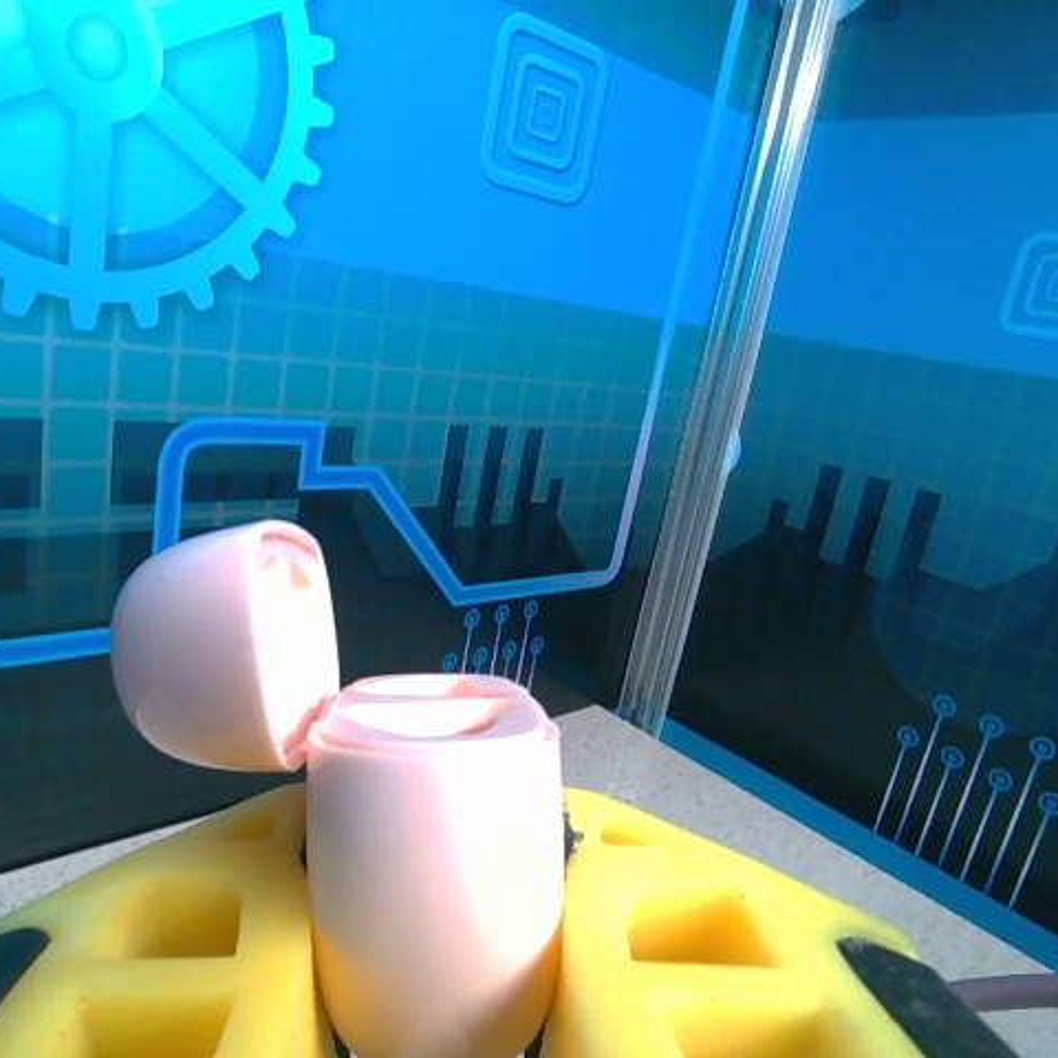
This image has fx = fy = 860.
Suppose a cable pulls the lid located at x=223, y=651 and the gear graphic toward the lens at the same speed. Does the gear graphic arrive first?
no
To get the lid more centred, should the arm rotate the camera a bit left?
yes
First claim: the lid is nearer the camera than the gear graphic. Second claim: the gear graphic is nearer the camera than the lid. Which is true, the second claim or the first claim?
the first claim
If every pixel's x were replaced by width minus x, which side would the gear graphic land on, right or left?
right
